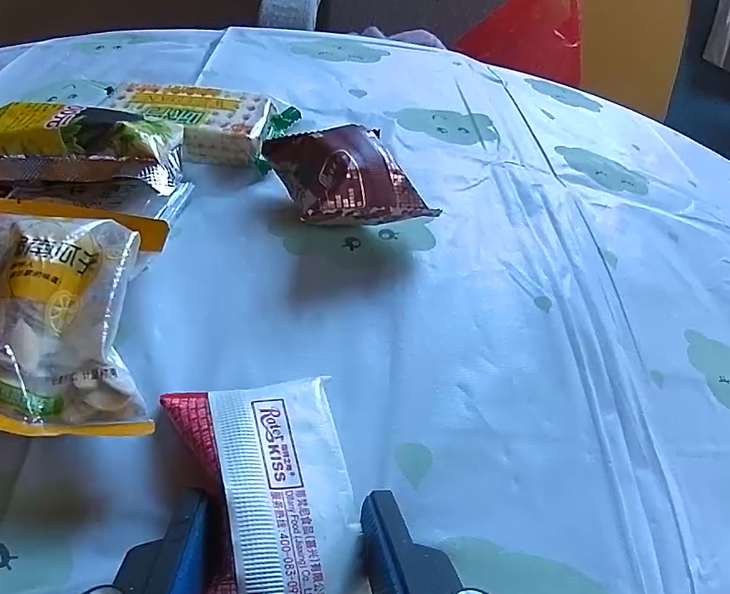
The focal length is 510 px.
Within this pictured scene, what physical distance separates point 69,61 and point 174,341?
0.299 meters

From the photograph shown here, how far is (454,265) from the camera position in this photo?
19.7 cm

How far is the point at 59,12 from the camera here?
107.9 centimetres

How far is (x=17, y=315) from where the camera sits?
0.111 metres

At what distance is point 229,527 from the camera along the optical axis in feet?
0.327

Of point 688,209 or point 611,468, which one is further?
point 688,209

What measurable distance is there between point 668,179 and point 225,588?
1.199 feet

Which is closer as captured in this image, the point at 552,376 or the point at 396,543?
the point at 396,543

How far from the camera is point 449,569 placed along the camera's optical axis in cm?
8.4

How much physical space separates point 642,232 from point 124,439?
0.864 feet

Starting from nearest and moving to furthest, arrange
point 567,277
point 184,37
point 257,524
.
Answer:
point 257,524, point 567,277, point 184,37

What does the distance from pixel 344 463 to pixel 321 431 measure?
0.034ft

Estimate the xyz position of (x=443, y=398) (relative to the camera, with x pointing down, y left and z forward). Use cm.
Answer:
(3.0, -2.4, 15.3)

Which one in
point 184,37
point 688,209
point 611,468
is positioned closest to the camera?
point 611,468

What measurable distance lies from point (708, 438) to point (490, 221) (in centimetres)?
13.1

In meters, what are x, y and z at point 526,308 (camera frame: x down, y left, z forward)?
(0.003, -0.062, 0.188)

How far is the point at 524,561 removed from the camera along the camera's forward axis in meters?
0.118

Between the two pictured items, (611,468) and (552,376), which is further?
(552,376)

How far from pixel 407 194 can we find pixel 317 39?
0.796 ft

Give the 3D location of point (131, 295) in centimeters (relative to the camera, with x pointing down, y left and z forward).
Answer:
(-0.2, 7.9, 16.2)

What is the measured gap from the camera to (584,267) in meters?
0.214

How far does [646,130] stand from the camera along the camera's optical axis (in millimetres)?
378

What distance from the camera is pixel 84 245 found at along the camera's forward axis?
5.17 inches
